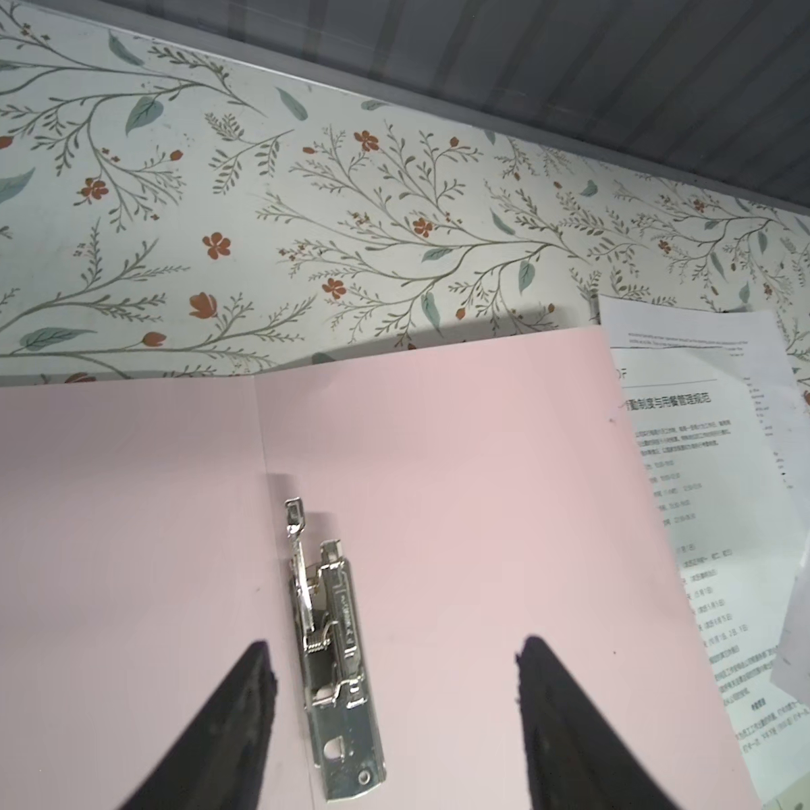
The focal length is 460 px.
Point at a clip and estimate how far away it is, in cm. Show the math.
Position in the image: (336, 659)
Opposite edges: (300, 652), (362, 642)
Size in pixels = sqrt((362 - 300)^2 + (652 - 642)^2) = 63 px
Physical size: about 3.0 cm
Depth = focal length * physical size / size in pixels = 460 * 3.0 / 63 = 21.9 cm
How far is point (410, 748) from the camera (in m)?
0.227
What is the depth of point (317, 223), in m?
0.307
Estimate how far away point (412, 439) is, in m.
0.276
